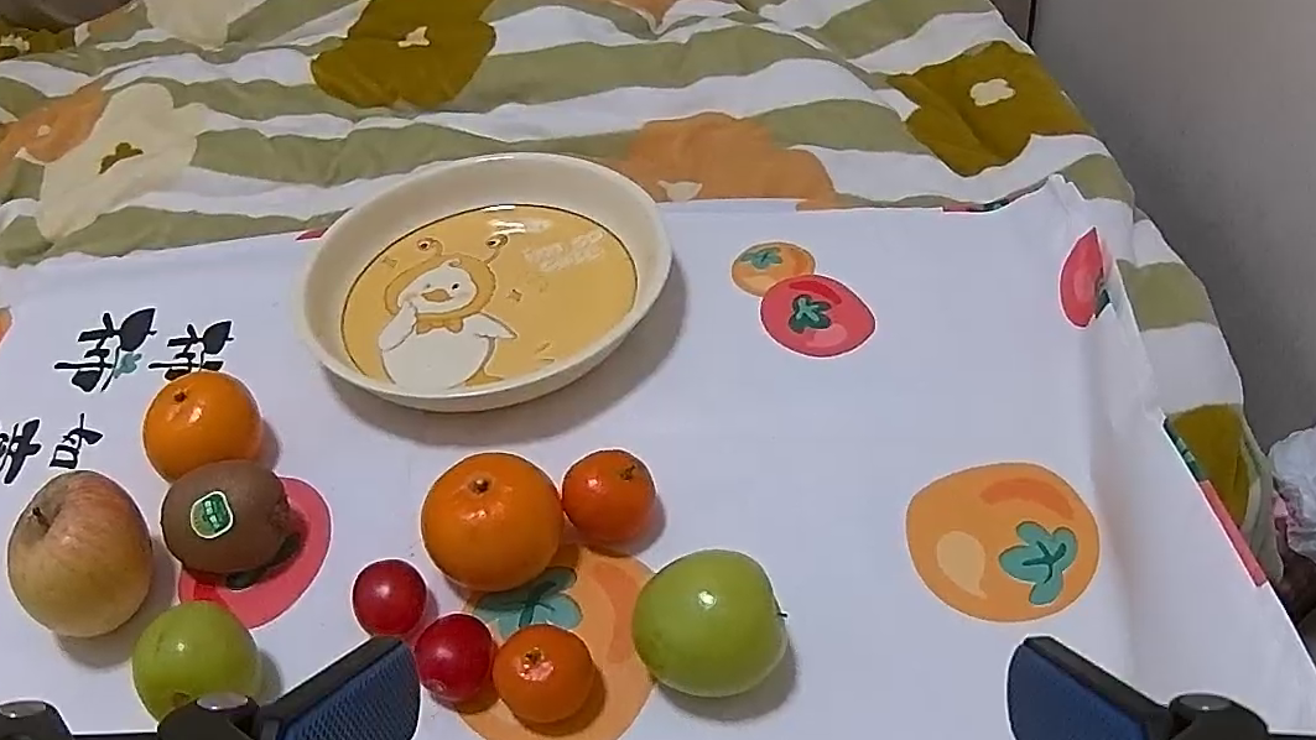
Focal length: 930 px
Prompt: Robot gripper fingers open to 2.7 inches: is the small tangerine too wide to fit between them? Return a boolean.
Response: False

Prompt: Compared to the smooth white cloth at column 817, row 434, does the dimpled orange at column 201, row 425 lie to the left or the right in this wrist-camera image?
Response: Left

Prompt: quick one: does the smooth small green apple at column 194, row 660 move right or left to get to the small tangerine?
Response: Right

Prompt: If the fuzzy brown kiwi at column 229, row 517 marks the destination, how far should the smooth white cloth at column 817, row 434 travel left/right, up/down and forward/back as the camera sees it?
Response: 10.1 inches left, 1.4 inches down, 3.0 inches back

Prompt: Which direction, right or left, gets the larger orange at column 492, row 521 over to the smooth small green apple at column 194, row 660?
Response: Left

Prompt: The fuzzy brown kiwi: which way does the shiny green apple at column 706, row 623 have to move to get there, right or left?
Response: Left

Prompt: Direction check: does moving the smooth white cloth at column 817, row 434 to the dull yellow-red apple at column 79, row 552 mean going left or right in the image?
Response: Left

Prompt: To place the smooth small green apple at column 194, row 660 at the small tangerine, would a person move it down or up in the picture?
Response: Up

